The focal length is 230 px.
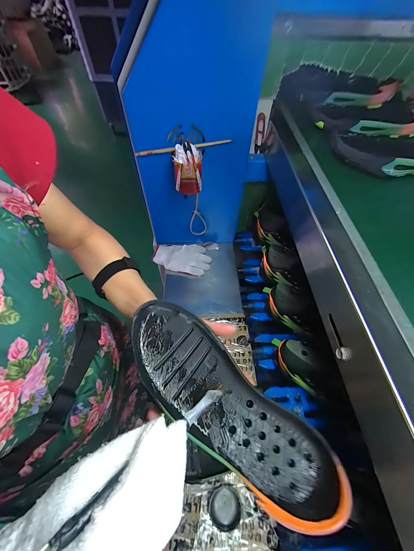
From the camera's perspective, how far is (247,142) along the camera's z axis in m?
0.553

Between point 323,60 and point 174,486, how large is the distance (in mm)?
723

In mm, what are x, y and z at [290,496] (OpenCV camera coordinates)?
(81, 213, 221)

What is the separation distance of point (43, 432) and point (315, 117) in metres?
0.722

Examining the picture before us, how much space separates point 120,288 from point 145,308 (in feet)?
0.311

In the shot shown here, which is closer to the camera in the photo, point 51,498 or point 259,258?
point 51,498

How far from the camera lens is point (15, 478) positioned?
0.277 metres

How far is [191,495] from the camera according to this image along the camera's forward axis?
1.471 ft

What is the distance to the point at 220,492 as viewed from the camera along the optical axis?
44.5 cm

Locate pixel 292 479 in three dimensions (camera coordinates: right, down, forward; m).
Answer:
(0.085, 0.203, 0.228)

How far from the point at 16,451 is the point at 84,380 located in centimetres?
9.4

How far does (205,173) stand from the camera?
0.681m

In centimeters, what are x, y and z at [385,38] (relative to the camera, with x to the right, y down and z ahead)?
(33.0, -43.9, 42.4)

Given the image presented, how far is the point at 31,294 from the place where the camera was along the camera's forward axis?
198mm

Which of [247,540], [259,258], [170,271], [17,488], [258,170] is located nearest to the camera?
[17,488]

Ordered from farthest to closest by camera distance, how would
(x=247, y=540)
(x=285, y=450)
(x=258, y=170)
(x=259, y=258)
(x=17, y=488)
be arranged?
(x=259, y=258), (x=258, y=170), (x=247, y=540), (x=17, y=488), (x=285, y=450)

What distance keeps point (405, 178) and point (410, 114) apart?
7.18 inches

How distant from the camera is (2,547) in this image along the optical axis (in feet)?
0.549

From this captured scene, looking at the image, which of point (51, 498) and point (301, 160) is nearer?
point (51, 498)

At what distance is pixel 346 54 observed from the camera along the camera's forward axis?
0.452m

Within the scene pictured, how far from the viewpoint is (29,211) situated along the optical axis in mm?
211

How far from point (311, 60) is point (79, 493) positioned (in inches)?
28.75

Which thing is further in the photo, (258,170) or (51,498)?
(258,170)
